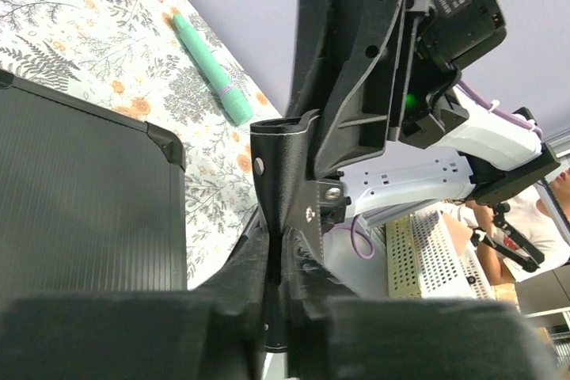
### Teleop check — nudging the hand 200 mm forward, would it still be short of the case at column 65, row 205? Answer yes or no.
No.

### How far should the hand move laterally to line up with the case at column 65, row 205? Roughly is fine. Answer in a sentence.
That's 166 mm left.

